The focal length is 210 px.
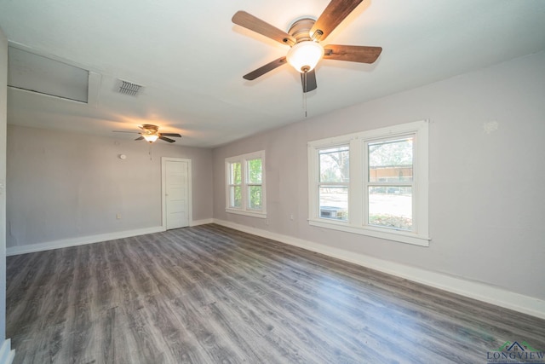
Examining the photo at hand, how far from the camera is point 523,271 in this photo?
2.10m

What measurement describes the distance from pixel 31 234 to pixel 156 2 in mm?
5519

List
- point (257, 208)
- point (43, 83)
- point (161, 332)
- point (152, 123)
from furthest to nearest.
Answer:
point (257, 208)
point (152, 123)
point (43, 83)
point (161, 332)

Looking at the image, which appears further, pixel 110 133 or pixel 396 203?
pixel 110 133

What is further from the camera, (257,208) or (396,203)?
(257,208)

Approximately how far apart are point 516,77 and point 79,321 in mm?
5086

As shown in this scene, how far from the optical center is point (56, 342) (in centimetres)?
177

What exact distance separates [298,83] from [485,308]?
3240 mm

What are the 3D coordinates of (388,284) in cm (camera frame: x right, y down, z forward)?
(151, 132, 266)

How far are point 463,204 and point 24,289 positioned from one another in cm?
560

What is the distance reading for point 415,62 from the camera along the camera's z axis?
217 cm

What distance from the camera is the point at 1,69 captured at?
1.56 meters

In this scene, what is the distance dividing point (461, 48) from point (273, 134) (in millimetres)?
3378

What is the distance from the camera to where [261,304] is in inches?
90.0

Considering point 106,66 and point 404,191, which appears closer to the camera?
point 106,66

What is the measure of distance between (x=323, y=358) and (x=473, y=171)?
2.55 meters

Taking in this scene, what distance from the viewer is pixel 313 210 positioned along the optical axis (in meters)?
4.01

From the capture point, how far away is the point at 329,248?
3.75 meters

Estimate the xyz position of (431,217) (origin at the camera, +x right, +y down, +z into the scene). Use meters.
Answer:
(2.05, 0.46, 2.65)

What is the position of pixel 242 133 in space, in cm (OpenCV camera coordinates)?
(-75, -120, 508)

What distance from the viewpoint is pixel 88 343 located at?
1749mm

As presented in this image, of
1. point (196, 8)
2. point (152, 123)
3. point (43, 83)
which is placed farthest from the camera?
point (152, 123)

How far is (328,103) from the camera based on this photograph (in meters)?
3.29
